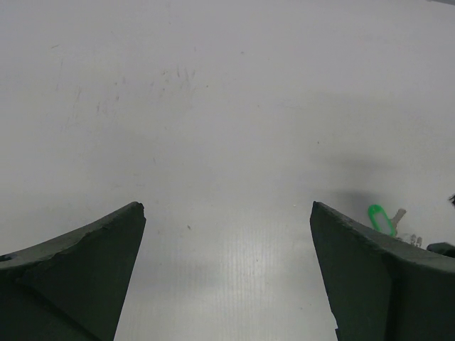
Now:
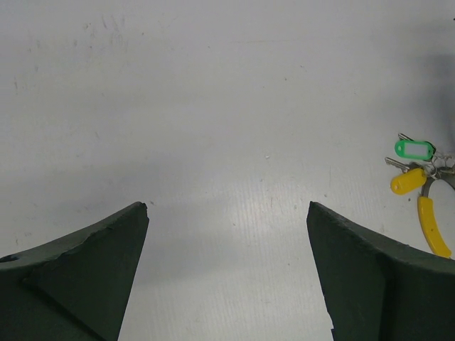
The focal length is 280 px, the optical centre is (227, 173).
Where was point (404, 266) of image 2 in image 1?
on the gripper
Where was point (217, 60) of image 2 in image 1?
[263, 118]
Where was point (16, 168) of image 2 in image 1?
[81, 174]
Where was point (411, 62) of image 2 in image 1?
[425, 147]
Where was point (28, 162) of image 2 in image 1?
[92, 172]
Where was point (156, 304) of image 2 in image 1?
[174, 323]
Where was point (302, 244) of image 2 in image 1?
[315, 292]
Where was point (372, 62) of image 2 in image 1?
[392, 142]
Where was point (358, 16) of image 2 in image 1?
[383, 103]
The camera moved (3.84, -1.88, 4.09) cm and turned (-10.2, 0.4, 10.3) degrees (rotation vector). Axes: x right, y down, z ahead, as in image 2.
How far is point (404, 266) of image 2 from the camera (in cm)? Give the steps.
Same point in image 1: it moves with the camera, so can't triangulate
Estimated depth ≈ 6.6 cm
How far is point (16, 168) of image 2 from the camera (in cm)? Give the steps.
Same point in image 1: (81, 174)
Lens distortion: small
With the camera's turn undone = (81, 174) rotated by (10.2, -0.4, -10.3) degrees = (76, 151)
Shift in x = 76 − 16 = 60 px
Pixels from centre = 76 − 227 = -151 px
Depth = (focal length × move right − pixels from centre × move ahead) ÷ shift = (280 × 3.84 − (-151) × 4.09) ÷ 60 = (1075.2 − (-617.59)) ÷ 60 = 1692.79 ÷ 60 = 28.2 cm
